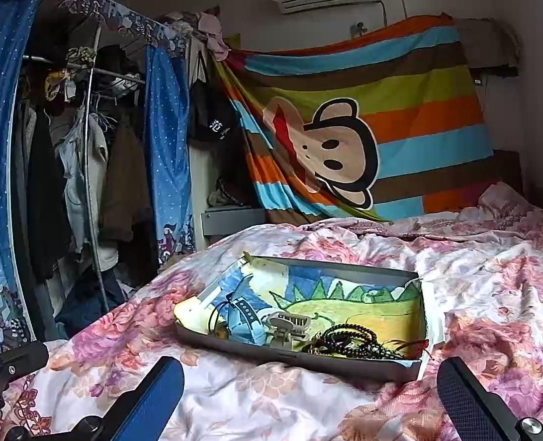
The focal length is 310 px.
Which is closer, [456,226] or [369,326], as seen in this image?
[369,326]

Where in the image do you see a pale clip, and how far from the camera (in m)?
[287, 327], 0.386 m

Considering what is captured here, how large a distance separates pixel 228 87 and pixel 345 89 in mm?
674

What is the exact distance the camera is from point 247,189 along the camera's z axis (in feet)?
5.424

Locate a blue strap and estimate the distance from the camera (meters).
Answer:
(242, 309), 0.496 meters

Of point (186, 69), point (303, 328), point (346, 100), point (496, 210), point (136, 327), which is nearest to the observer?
point (303, 328)

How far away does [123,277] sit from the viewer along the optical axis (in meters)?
1.361

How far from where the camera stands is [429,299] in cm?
41.8

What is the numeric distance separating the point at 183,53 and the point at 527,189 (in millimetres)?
2210

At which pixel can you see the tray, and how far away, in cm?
(301, 359), 34.5 cm

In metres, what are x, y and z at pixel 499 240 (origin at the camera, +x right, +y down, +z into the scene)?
(0.881, 0.042, 0.952)

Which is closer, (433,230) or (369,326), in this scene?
(369,326)

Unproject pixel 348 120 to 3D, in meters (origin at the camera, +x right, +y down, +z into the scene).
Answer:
(0.430, -0.598, 1.692)

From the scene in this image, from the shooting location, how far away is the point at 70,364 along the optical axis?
0.342 metres

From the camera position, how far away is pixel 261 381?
1.037ft

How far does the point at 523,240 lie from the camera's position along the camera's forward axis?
86.2 cm

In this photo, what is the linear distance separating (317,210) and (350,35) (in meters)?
1.393

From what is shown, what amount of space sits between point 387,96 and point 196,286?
1.588m

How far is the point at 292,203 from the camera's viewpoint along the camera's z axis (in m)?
1.544

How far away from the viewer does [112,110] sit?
1.238m
